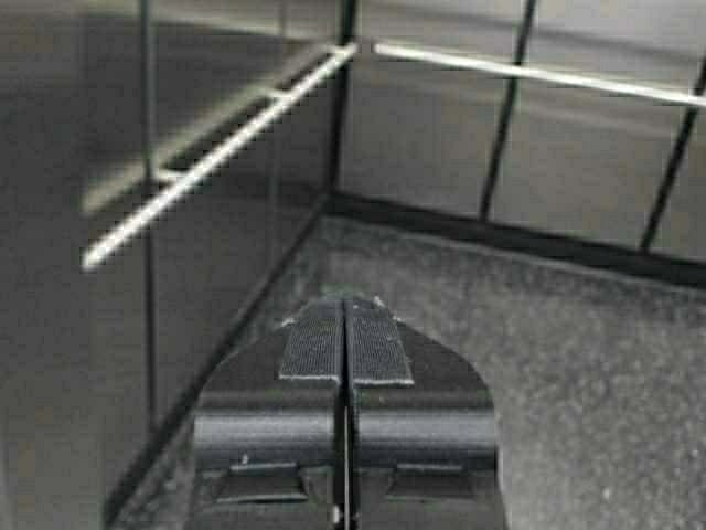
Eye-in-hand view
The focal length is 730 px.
What depth does the camera see the spot at pixel x=608, y=304 at? Roughly is fine.

around 7 feet

How far off is the spot at pixel x=118, y=109 from whoever took this picture? Roughly is fine.

around 3 feet

Roughly how far is the spot at pixel x=118, y=109 from the spot at pixel x=287, y=59 in the actual scene? Roughly is fine.

around 2 feet

